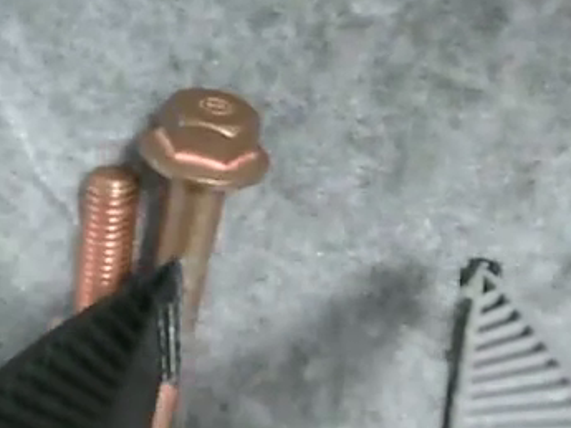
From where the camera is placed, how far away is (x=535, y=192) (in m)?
0.135

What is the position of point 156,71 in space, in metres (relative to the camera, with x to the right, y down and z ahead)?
(-0.021, -0.024, 0.122)

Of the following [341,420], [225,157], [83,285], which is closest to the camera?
[225,157]

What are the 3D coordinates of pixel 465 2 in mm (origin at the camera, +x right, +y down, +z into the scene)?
(28, -33, 118)

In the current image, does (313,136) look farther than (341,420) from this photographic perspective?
No

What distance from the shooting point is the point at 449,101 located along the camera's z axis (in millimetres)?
126

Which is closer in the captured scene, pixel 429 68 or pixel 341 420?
pixel 429 68

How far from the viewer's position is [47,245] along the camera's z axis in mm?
139

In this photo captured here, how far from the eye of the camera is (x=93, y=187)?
0.128m

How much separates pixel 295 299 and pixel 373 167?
0.031m

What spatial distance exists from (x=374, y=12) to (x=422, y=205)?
1.43 inches

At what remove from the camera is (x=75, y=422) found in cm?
9.2

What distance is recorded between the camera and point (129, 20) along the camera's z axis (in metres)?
0.118

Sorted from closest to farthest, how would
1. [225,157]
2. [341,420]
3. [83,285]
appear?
[225,157] < [83,285] < [341,420]

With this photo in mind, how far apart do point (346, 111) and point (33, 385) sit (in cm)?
6.6

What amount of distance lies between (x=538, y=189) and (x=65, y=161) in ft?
0.272

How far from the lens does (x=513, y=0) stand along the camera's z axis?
11.8 cm

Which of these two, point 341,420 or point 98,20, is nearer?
point 98,20

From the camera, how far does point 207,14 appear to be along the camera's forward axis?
4.63 inches

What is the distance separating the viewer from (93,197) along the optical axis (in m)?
0.128

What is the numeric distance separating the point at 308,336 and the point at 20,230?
5.9 centimetres

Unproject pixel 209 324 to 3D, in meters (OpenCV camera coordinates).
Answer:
(-0.015, 0.022, 0.147)
